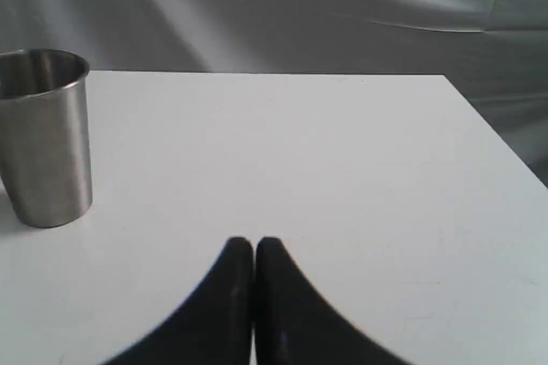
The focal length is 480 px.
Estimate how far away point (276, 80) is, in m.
0.69
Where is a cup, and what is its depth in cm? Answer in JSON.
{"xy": [32, 139], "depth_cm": 34.2}
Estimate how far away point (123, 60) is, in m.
1.04
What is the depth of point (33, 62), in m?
0.39
